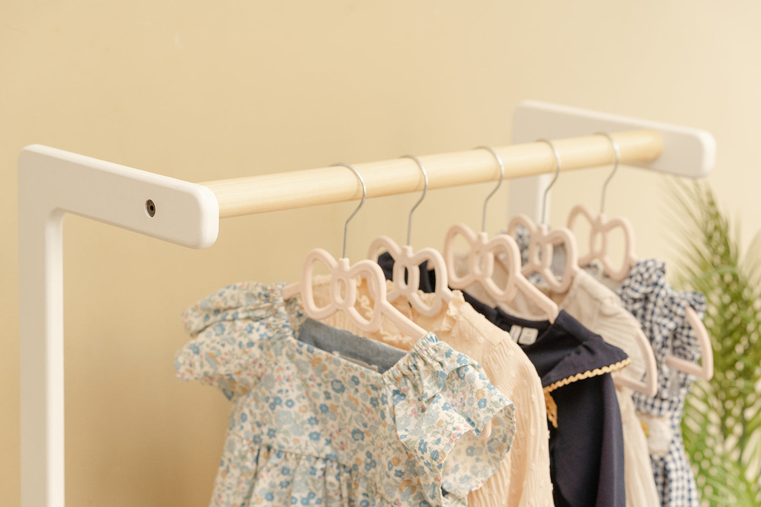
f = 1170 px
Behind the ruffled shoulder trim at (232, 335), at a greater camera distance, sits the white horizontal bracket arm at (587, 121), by 0.254m.
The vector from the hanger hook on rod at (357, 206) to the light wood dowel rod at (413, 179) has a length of 0.058m.
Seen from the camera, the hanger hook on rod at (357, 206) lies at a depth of 1.079m.
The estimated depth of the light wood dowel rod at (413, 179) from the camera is 1.063m.
